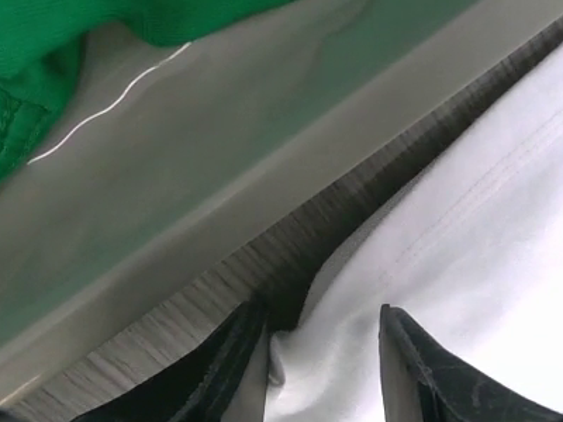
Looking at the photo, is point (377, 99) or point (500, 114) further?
point (500, 114)

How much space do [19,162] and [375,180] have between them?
0.083 metres

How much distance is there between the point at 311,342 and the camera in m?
0.144

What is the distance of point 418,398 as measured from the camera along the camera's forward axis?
0.083m

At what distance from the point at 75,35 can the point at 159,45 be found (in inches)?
0.82

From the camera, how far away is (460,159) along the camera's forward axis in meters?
0.135

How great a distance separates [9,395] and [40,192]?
0.060 meters

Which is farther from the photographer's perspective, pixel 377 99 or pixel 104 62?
pixel 104 62

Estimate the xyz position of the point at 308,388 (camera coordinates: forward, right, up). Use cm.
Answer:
(14.7, 0.8, -4.8)

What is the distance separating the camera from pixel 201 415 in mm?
78

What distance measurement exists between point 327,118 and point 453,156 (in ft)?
0.237

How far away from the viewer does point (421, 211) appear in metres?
0.137

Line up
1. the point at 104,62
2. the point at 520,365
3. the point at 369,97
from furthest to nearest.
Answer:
the point at 520,365 > the point at 104,62 > the point at 369,97

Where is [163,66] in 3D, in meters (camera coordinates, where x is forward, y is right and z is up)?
(0.126, -0.025, 0.031)

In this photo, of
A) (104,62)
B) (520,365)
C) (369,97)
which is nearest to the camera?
(369,97)

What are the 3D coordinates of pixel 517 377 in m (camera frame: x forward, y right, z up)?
(0.155, 0.070, -0.049)

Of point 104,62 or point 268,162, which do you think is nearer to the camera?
point 268,162

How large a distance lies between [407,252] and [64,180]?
0.084 metres

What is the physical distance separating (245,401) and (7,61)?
7.7cm

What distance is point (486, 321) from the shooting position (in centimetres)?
14.6

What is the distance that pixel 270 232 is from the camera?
0.145m

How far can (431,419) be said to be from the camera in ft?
0.243

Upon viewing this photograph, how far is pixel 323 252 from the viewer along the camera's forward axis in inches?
5.80
